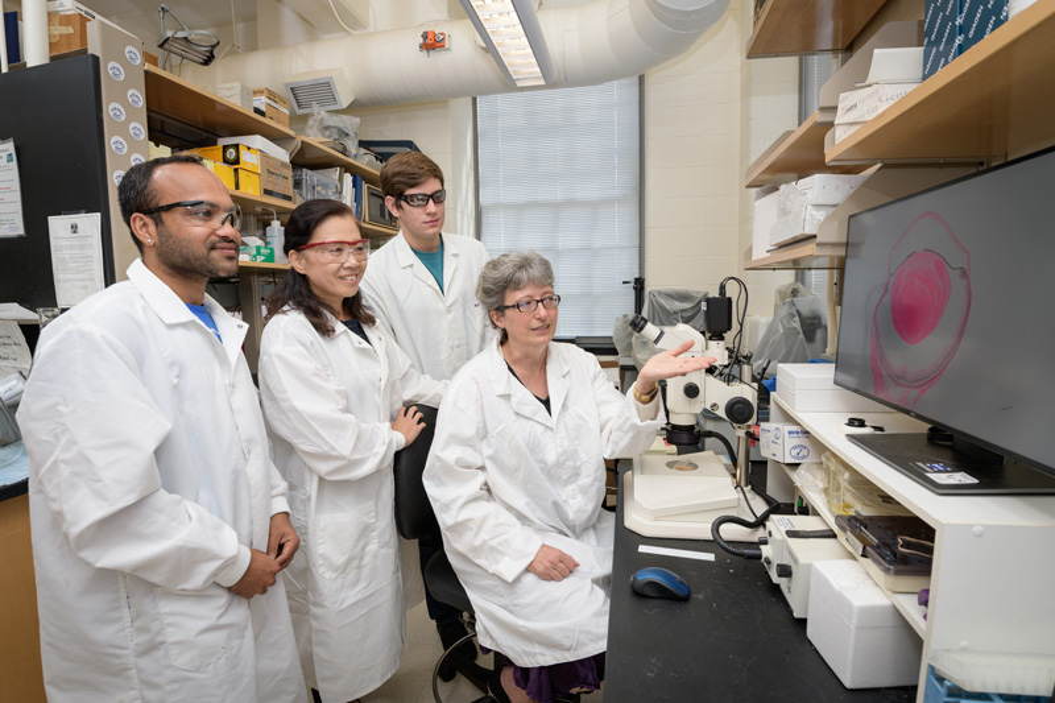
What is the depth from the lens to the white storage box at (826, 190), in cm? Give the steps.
Edges: (794, 183), (861, 184)
True size across the line of sight ≈ 14.7 cm
Size in the image = √((861 - 794)² + (184 - 183)²) = 67 px
Focal length ≈ 540 px
Distance from the camera = focal length · true size / size in the image = 540 · 14.7 / 67 = 118.5 cm
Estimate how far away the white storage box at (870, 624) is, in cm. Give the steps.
Edges: (816, 561), (914, 685)
True size across the line of sight ≈ 22.9 cm
Size in the image = √((914 - 816)² + (685 - 561)²) = 158 px
Distance from the camera = focal length · true size / size in the image = 540 · 22.9 / 158 = 78.3 cm
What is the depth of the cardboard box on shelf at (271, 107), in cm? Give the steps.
Edges: (252, 95), (289, 113)
True size across the line of sight ≈ 21.0 cm
Size in the image = √((289 - 252)² + (113 - 95)²) = 41 px
Distance from the camera = focal length · true size / size in the image = 540 · 21.0 / 41 = 276.6 cm
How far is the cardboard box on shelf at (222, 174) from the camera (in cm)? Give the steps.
Edges: (202, 158), (234, 189)
True size across the line of sight ≈ 19.7 cm
Size in the image = √((234 - 202)² + (189 - 158)²) = 45 px
Distance from the camera = focal length · true size / size in the image = 540 · 19.7 / 45 = 236.4 cm
